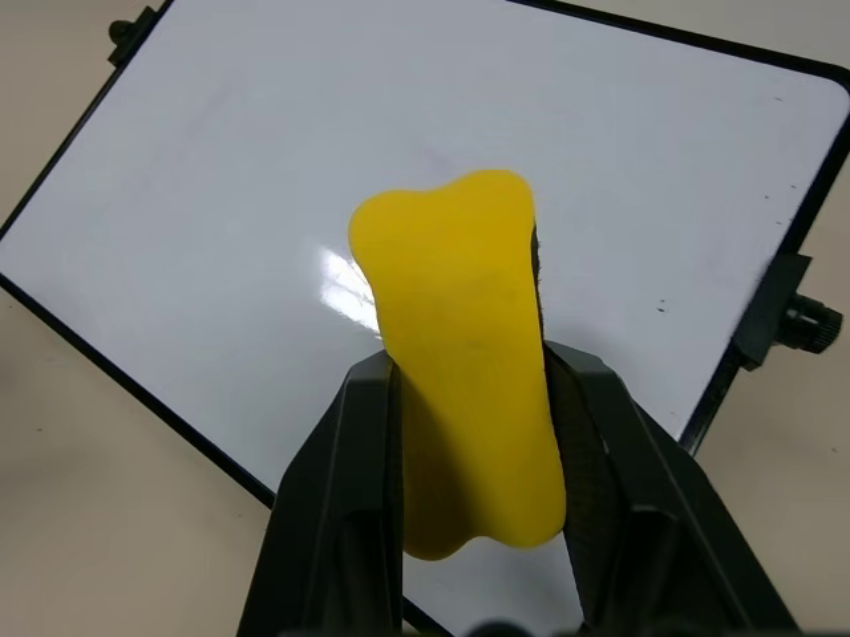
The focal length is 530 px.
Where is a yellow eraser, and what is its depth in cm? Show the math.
Pixel: (444, 252)
Edges: (437, 188), (481, 535)
Size in pixels = √((481 − 437)² + (535 − 188)²) = 350 px
Real size ≈ 6.0 cm
Distance from the camera = focal length × real size ÷ size in pixels = 530 × 6.0 ÷ 350 = 9.1 cm
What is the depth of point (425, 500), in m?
0.088
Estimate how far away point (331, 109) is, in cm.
16.8
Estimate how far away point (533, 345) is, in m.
0.084
